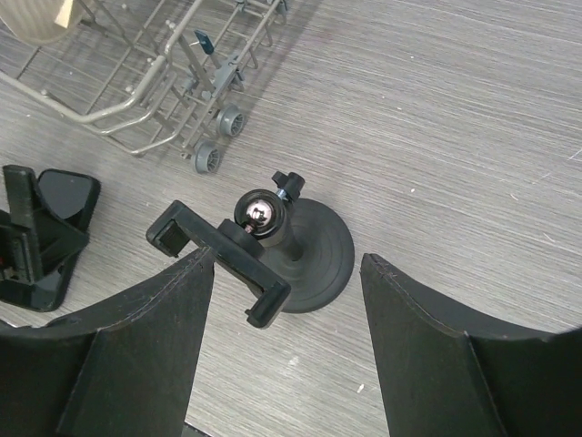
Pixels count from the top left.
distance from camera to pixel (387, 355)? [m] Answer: 0.109
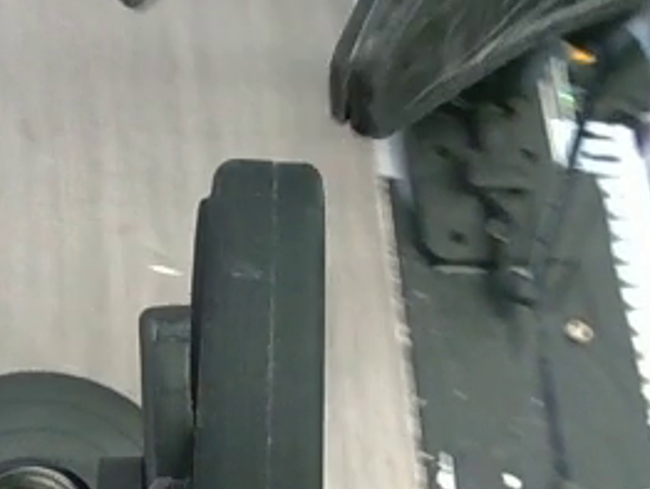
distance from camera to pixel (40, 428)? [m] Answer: 0.334
